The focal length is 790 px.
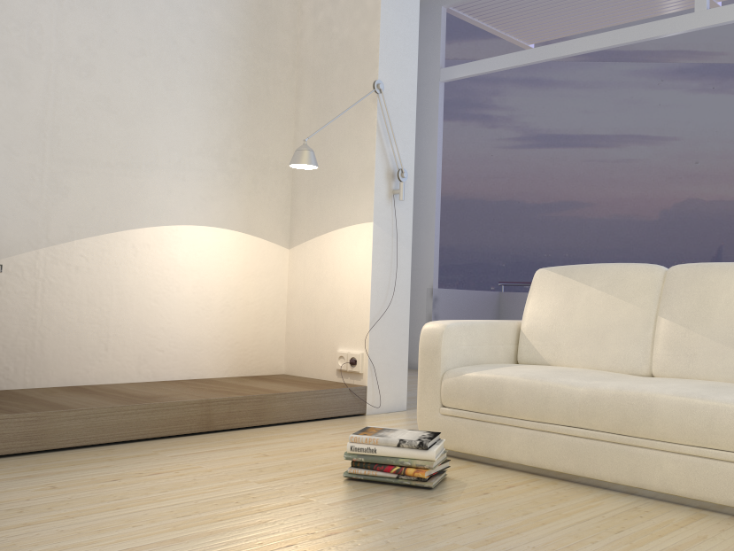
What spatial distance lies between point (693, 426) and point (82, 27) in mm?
3317

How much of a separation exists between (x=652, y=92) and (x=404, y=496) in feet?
31.1

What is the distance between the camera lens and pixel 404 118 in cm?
465

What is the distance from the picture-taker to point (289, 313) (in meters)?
4.90

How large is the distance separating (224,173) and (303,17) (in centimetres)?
119

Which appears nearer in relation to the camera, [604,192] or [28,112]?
[28,112]

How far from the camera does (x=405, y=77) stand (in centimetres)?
465

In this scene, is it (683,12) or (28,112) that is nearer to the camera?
(28,112)

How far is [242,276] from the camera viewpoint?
15.3ft

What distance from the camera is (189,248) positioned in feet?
14.4

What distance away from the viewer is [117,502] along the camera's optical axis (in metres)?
2.41

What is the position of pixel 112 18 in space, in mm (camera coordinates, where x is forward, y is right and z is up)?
(4017, -1329, 1340)

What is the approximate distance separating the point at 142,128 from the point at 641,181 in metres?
8.19

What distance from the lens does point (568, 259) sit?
421 inches

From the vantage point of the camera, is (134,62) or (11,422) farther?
(134,62)

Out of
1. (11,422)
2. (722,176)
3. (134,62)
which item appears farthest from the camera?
(722,176)

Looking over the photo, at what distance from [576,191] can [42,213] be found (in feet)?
27.2

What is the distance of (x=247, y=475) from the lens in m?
2.85

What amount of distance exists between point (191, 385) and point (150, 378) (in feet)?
0.89

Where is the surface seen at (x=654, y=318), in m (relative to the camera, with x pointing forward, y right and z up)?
(3.39, 1.23, -0.18)

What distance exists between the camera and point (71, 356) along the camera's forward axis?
388cm

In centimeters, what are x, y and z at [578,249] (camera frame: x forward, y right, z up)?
(1070, 286, 36)

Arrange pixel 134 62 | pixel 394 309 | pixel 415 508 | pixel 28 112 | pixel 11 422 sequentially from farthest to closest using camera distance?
pixel 394 309
pixel 134 62
pixel 28 112
pixel 11 422
pixel 415 508
